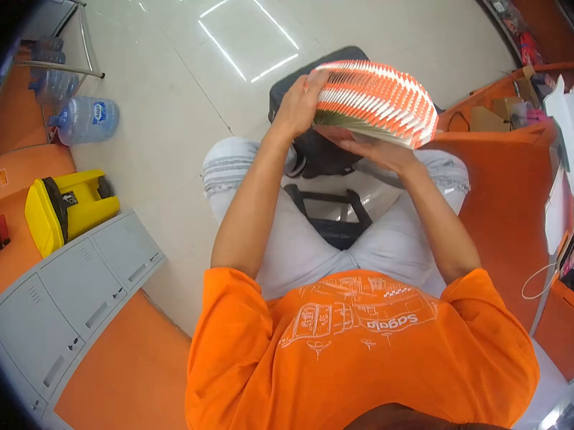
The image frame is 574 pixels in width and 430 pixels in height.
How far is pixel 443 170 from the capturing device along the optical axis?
0.408m

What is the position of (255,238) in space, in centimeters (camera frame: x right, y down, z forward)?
(-4.7, 3.4, 32.5)

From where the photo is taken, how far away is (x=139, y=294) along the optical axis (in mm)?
1202

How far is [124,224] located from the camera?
40.46 inches

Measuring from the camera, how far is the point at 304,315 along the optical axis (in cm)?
27.7

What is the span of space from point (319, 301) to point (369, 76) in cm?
35.4

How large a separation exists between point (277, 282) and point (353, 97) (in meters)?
0.352

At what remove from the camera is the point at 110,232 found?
2.978 ft

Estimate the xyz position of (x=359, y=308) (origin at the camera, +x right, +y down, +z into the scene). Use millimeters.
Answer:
(111, 147, 310)

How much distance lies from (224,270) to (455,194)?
1.631 ft

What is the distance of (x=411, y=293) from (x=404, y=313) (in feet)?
0.179

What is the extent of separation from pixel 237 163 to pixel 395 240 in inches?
15.02

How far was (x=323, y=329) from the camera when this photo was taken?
261 millimetres

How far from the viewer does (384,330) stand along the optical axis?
0.248m

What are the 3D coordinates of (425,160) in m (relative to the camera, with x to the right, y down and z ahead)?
(0.342, -0.138, 0.455)

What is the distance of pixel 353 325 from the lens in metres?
0.254

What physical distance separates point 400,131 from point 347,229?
368 millimetres

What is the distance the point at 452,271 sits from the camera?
0.303 m
